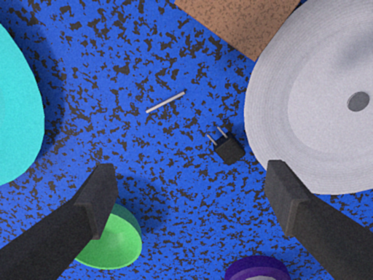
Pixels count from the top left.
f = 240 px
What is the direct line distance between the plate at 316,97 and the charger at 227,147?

That's roughly 3.7 inches.

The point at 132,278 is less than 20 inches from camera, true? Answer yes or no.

Yes.

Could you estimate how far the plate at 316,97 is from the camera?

Estimated at 8.7 inches.

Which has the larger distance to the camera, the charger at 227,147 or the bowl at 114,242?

The bowl.

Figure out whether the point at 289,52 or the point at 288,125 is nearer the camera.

the point at 289,52

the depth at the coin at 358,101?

Maybe 8.6 inches.

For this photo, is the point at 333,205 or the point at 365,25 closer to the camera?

The point at 365,25 is nearer.

